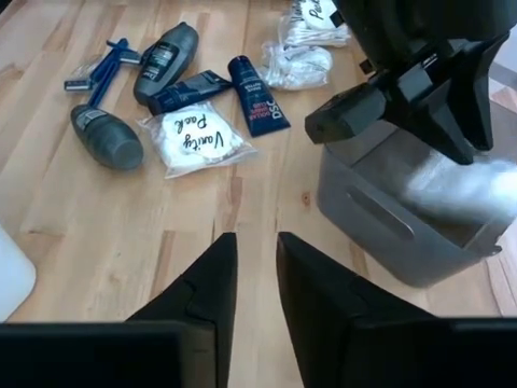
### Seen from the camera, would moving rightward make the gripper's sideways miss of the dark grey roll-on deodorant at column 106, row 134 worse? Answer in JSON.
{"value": "yes"}

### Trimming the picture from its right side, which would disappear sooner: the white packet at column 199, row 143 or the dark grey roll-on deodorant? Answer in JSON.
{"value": "the white packet"}

